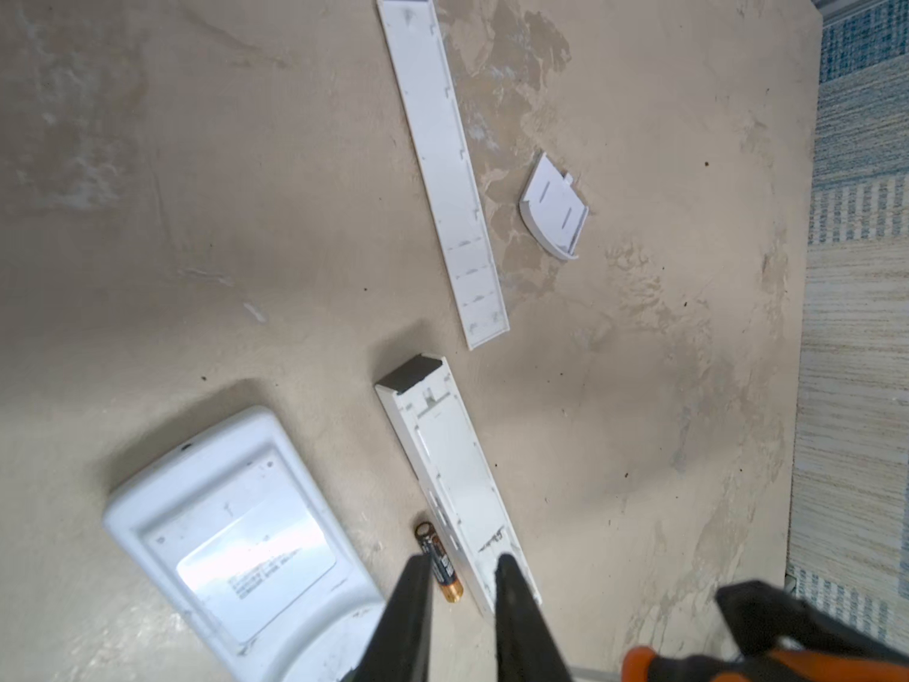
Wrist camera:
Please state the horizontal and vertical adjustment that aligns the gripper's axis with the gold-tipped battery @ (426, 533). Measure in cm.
1.5 left / 7.5 down

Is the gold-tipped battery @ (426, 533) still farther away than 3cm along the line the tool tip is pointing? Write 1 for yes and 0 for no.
1

